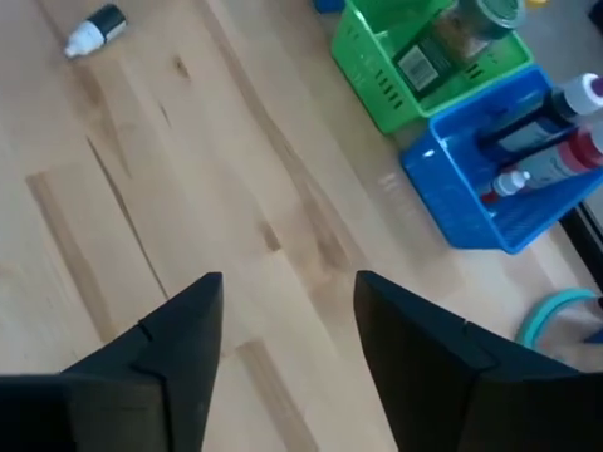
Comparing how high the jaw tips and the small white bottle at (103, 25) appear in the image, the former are lower.
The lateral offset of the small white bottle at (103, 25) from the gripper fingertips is 118 mm left.
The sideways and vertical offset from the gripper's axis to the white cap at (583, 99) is 226 mm right and 36 mm up.
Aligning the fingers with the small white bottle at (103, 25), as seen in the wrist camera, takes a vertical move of 85 mm up.
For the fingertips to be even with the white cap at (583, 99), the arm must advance 214 mm.
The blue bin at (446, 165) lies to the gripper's right.
